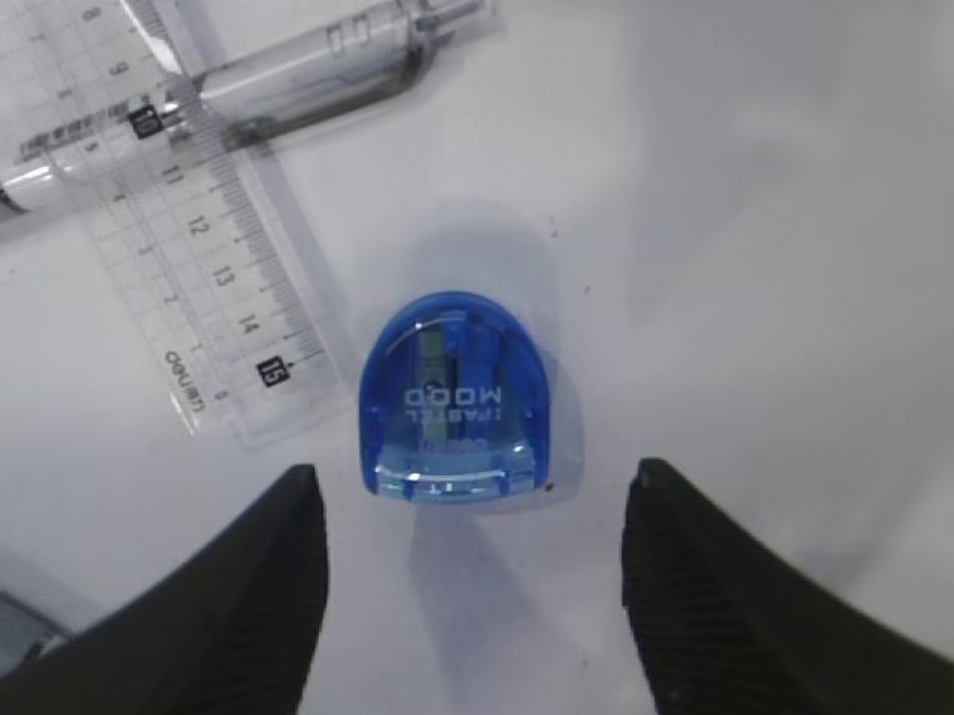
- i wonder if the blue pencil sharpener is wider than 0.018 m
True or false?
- True
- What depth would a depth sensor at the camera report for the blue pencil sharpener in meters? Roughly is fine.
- The depth at the blue pencil sharpener is 0.13 m.
